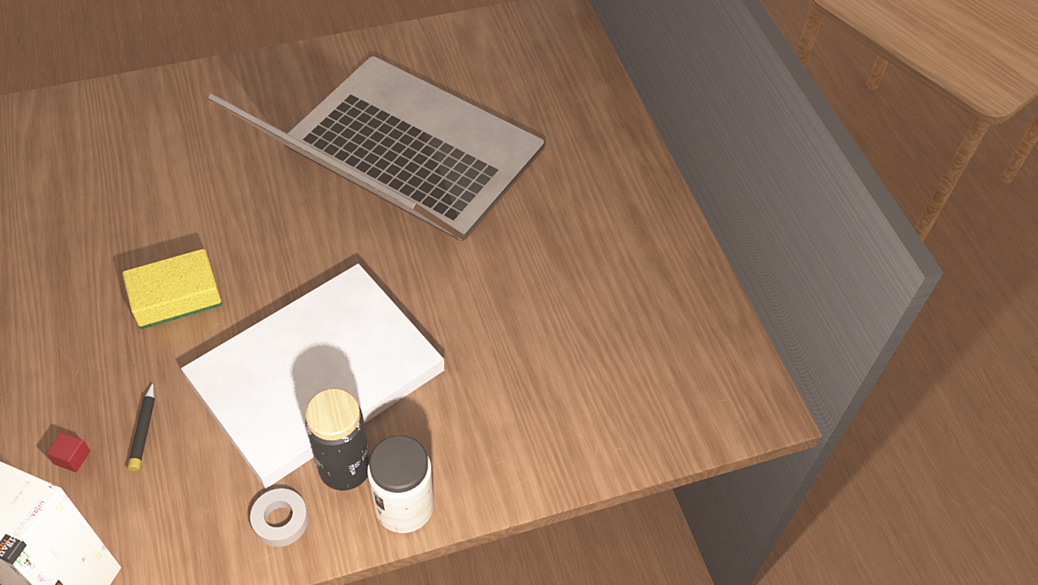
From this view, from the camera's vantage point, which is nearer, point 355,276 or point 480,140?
point 355,276

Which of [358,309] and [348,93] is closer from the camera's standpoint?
[358,309]

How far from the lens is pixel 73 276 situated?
1.368 metres

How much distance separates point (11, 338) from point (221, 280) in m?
0.263

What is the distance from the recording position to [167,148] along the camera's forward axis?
150.1 centimetres

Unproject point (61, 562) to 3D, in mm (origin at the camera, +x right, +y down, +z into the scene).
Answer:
(-447, 263, 1025)

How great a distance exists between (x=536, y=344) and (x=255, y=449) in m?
0.367

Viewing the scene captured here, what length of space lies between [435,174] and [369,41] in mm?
307

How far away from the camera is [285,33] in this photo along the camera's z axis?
2553 millimetres

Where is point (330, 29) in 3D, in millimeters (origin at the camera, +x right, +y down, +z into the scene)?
(-462, -643, 2566)

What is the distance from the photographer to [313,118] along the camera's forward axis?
152.9cm

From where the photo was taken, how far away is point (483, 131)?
5.008 feet

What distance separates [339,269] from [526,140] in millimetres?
339

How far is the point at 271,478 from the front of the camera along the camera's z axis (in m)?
1.199

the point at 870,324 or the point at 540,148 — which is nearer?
the point at 870,324

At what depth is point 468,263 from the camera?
1402 millimetres

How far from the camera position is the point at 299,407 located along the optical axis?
1237 mm
